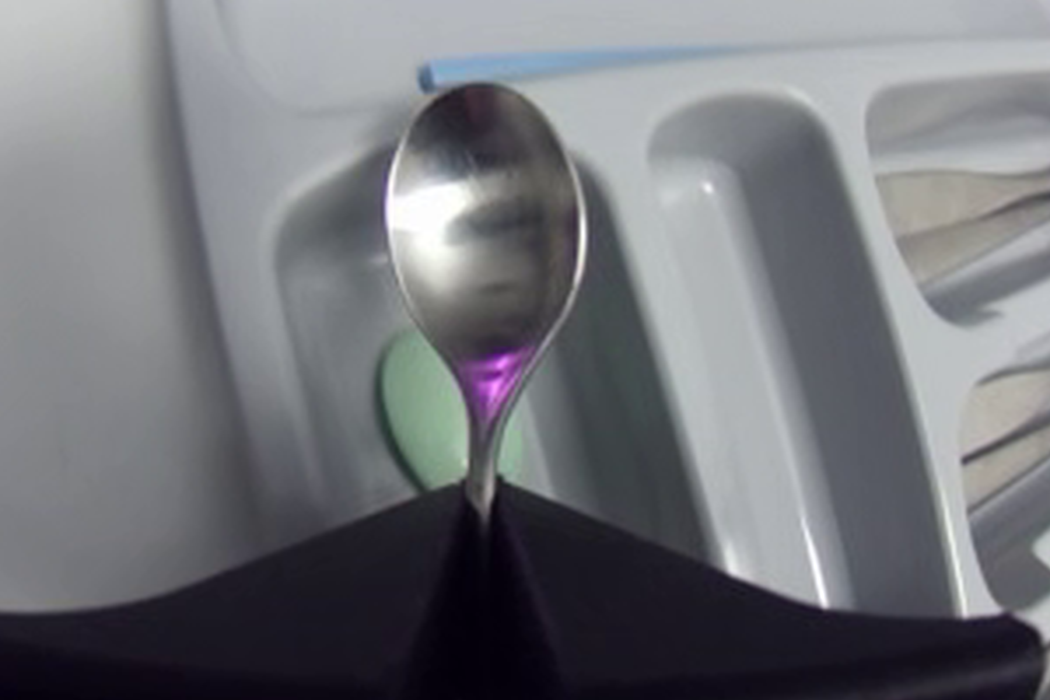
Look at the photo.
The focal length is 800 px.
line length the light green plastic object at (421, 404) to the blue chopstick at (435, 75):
73 millimetres
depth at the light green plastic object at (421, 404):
146 millimetres
